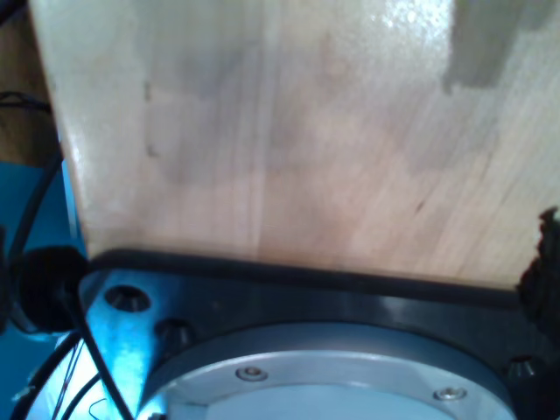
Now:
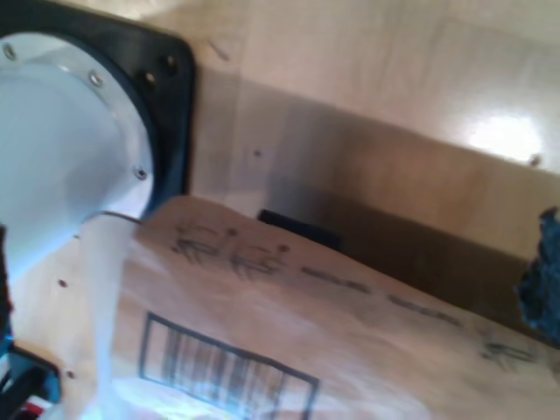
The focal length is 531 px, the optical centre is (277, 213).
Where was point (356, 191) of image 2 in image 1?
out of view
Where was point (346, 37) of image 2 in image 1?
out of view
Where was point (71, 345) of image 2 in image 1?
out of view
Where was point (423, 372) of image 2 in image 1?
out of view
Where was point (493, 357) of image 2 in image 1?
out of view
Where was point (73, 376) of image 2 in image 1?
out of view
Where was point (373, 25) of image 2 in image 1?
out of view
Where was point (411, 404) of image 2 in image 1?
out of view
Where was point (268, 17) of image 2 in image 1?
out of view
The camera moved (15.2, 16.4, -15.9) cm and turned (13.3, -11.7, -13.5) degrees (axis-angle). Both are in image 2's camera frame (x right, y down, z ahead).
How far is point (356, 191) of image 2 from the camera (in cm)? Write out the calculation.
Match in image 1: out of view, so can't triangulate
Depth ≈ 27.1 cm
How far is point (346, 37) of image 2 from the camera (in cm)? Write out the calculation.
Match in image 1: out of view, so can't triangulate
Depth ≈ 23.8 cm
